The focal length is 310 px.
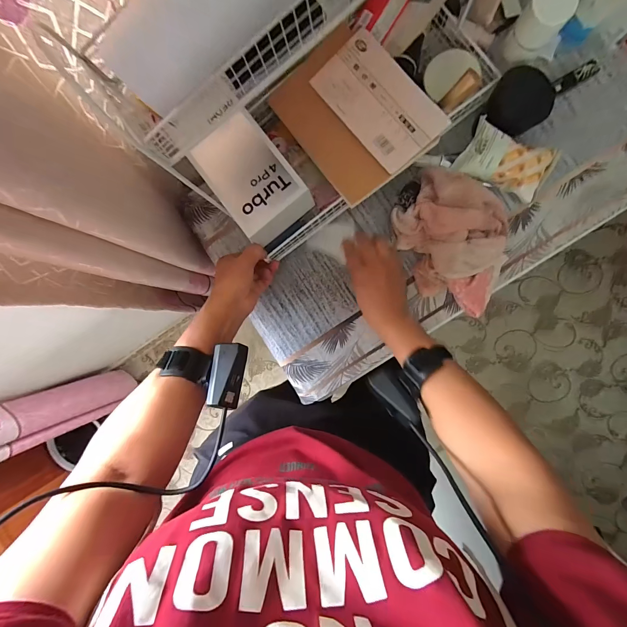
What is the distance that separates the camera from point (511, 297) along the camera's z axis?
1.177m

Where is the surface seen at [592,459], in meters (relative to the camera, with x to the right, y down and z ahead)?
(1.099, 0.576, 1.233)

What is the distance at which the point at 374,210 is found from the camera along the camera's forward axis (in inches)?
18.91

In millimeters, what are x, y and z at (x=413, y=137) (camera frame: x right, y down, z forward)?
(127, -225, 399)

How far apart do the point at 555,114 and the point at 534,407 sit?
1116mm

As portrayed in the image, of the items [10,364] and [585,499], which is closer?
[10,364]

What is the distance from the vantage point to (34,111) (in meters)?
0.248

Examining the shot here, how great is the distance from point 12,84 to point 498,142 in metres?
0.495

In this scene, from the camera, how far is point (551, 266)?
116.9cm

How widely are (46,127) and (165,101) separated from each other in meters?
0.105

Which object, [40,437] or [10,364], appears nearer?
[10,364]

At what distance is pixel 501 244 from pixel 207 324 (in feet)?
1.254

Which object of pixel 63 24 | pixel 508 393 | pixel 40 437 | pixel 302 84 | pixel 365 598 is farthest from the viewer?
pixel 508 393

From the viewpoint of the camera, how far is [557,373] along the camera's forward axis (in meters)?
1.195

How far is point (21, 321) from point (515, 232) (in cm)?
98.8

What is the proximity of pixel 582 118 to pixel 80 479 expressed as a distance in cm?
74.9

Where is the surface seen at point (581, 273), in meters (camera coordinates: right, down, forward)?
(0.993, -0.147, 1.158)

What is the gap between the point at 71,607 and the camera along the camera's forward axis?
0.182 m

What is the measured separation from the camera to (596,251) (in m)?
1.157

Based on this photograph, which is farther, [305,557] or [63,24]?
[63,24]

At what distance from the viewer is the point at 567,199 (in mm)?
457

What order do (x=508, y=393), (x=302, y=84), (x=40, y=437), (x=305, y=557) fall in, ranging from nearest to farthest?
(x=305, y=557) → (x=302, y=84) → (x=40, y=437) → (x=508, y=393)

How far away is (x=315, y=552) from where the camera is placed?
20.8 cm
